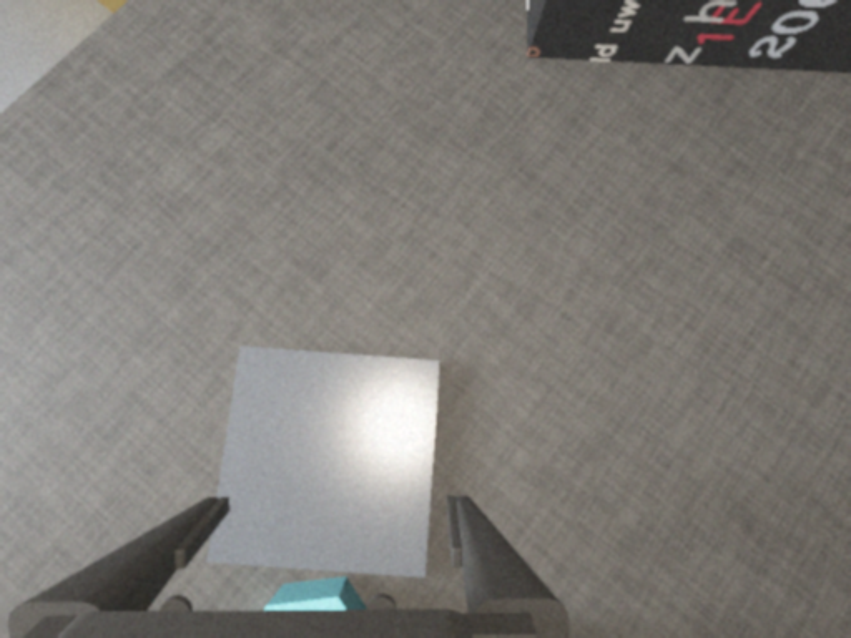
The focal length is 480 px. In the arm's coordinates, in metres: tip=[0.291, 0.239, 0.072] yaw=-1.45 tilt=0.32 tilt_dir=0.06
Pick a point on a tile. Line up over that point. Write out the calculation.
Tile: pixel (328, 462)
Where the gripper would land: (353, 485)
Gap right in the image: about -0.009 m
Gap up in the image: about 0.008 m
Image right, in the arm's axes = (cos(yaw), sin(yaw)) = (cos(-1.45), sin(-1.45)) = (0.121, -0.993)
Image up, in the arm's axes = (-sin(yaw), cos(yaw)) = (0.993, 0.121)
Move = gap right * image right + gap up * image up = -0.009 * (0.121, -0.993) + 0.008 * (0.993, 0.121) = (0.007, 0.010) m
Target = tip + move = (0.291, 0.239) + (0.007, 0.010) = (0.298, 0.249) m
Distance to move = sqrt(0.007^2 + 0.010^2) = 0.012 m
Lined up before the move (within 0.02 m)? 0.012 < 0.02, so yes
